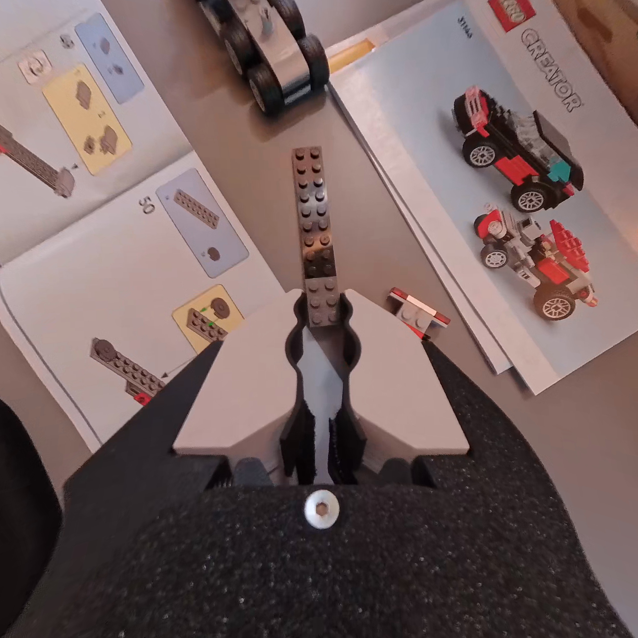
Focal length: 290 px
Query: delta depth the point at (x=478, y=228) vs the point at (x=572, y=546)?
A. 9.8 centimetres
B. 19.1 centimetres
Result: A
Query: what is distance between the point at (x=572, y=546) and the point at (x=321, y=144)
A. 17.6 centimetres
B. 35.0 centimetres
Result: A
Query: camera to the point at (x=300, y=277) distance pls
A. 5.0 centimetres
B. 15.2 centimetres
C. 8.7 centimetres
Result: B
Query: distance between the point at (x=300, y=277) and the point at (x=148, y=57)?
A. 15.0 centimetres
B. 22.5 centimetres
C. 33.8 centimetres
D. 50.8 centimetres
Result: A
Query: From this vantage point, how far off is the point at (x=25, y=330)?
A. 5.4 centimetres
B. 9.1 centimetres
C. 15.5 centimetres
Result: C
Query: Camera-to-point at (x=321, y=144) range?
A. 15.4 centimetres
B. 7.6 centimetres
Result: A
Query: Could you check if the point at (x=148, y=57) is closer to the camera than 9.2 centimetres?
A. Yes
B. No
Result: B
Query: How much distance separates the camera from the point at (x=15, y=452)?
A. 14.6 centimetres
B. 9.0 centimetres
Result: A
